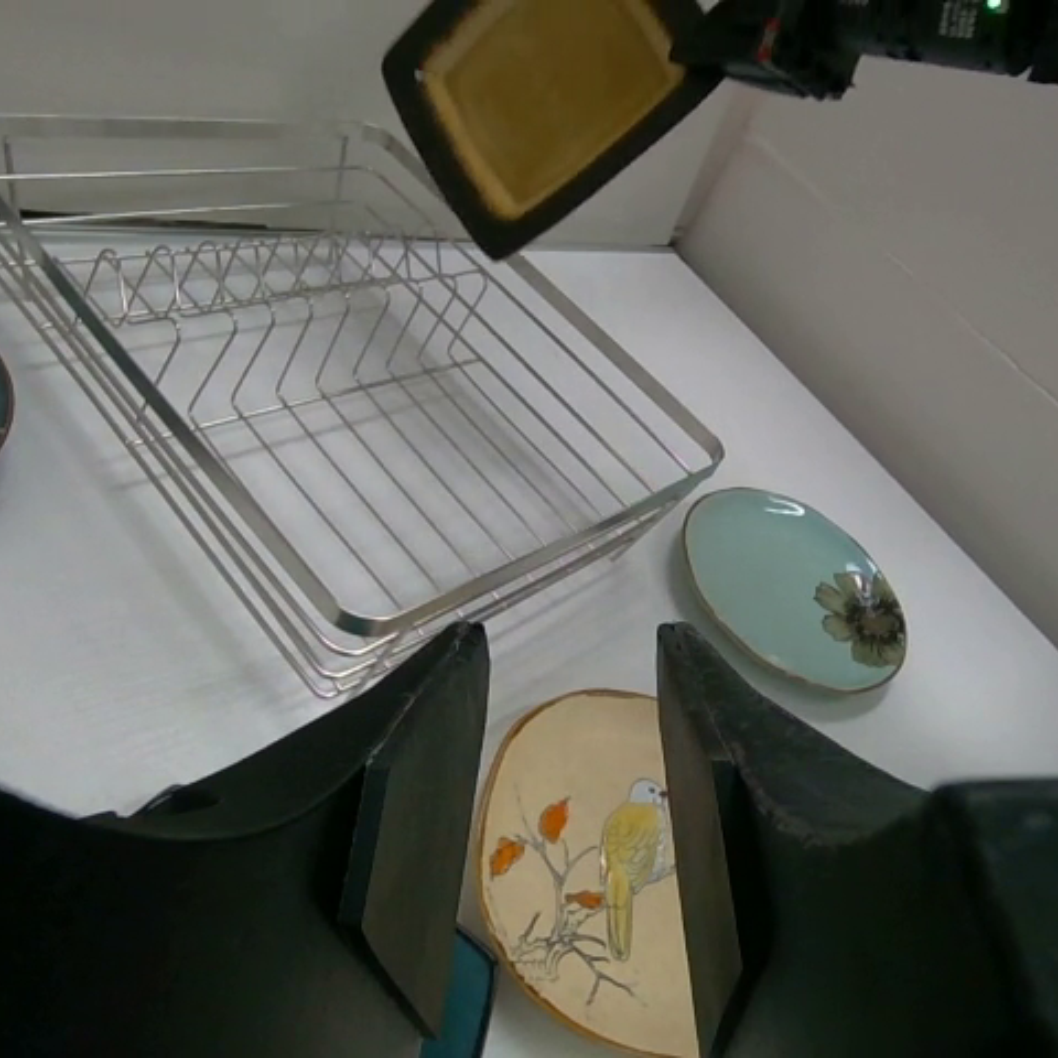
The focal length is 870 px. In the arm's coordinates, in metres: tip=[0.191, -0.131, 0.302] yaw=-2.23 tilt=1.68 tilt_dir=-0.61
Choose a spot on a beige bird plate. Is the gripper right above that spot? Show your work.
Beige bird plate: at (583, 913)
Going straight down, the gripper lands: below the image
Gap right in the image: about 0.123 m
Gap up in the image: about 0.084 m
Image right, in the arm's axes = (cos(yaw), sin(yaw)) = (cos(-2.23), sin(-2.23)) = (-0.612, -0.790)
Image up, in the arm's axes = (-sin(yaw), cos(yaw)) = (0.790, -0.612)
Move = gap right * image right + gap up * image up = 0.123 * (-0.612, -0.790) + 0.084 * (0.790, -0.612) = (-0.009, -0.149) m
Target = tip + move = (0.191, -0.131) + (-0.009, -0.149) = (0.182, -0.280) m
Length of the move = sqrt((-0.009)^2 + (-0.149)^2) = 0.149 m
Lined up (within 0.02 m)? 0.149 >= 0.02, so no
